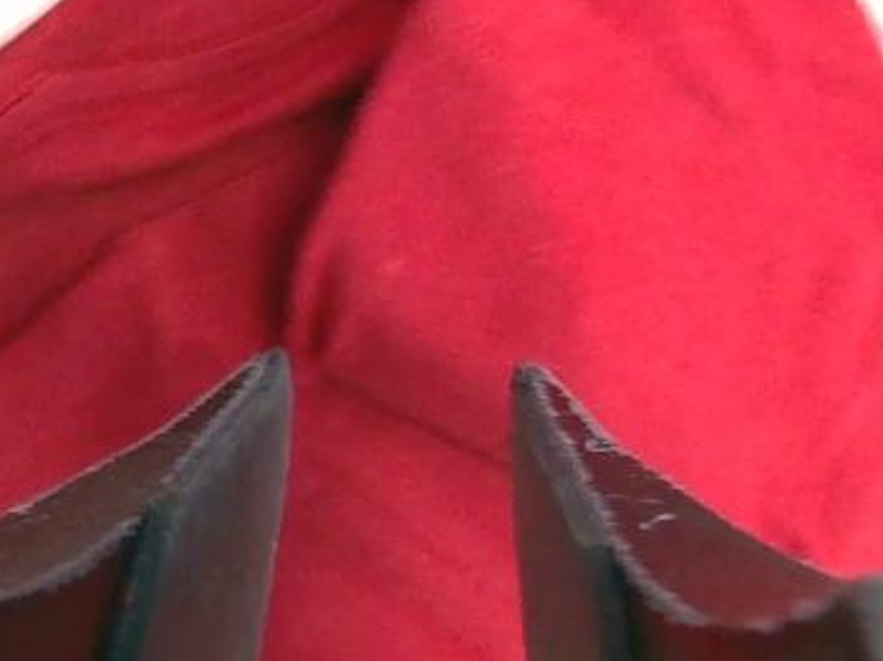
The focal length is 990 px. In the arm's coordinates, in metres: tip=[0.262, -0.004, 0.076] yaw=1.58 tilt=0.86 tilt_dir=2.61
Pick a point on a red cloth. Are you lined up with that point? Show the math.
Red cloth: at (422, 134)
Spot straight below the gripper: (274, 316)
Gap right in the image ~ 0.024 m
Gap up in the image ~ 0.036 m
Image right, in the arm's axes = (cos(yaw), sin(yaw)) = (cos(1.58), sin(1.58)) = (-0.009, 1.000)
Image up, in the arm's axes = (-sin(yaw), cos(yaw)) = (-1.000, -0.009)
Move = gap right * image right + gap up * image up = 0.024 * (-0.009, 1.000) + 0.036 * (-1.000, -0.009) = (-0.036, 0.024) m
New position = tip + move = (0.262, -0.004) + (-0.036, 0.024) = (0.226, 0.020) m
Length of the move = sqrt((-0.036)**2 + 0.024**2) = 0.043 m
Lined up (within 0.02 m)? 0.043 >= 0.02, so no
